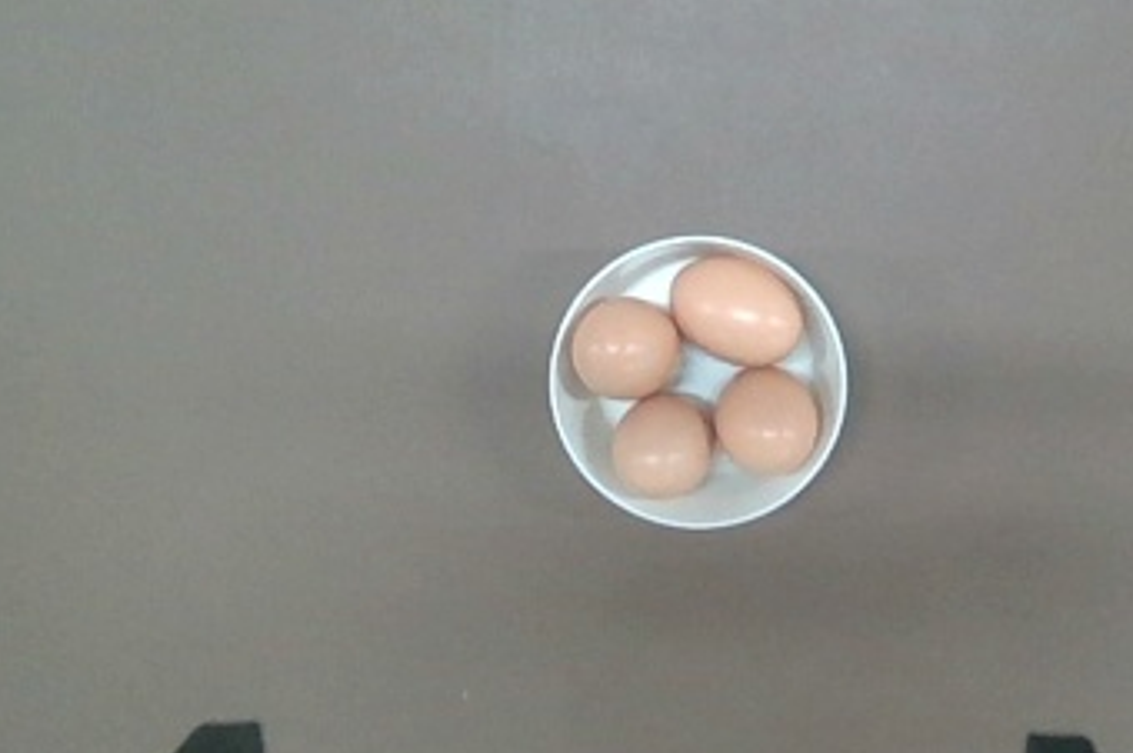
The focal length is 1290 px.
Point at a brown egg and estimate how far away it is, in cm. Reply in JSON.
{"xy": [768, 408], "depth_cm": 52.0}
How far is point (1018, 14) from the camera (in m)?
0.544
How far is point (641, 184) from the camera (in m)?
0.555
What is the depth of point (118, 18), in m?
0.551
